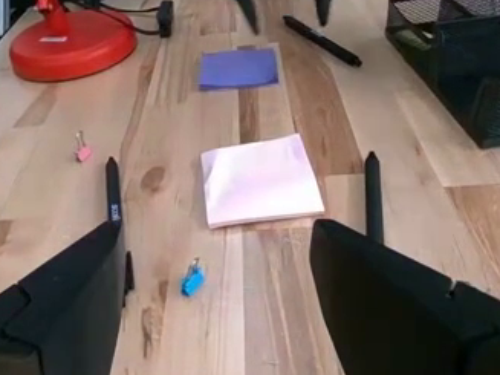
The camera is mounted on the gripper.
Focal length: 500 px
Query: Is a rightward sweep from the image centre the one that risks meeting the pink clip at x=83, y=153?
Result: No.
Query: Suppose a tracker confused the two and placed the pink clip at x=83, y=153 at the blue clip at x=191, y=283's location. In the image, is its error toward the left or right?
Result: Right.
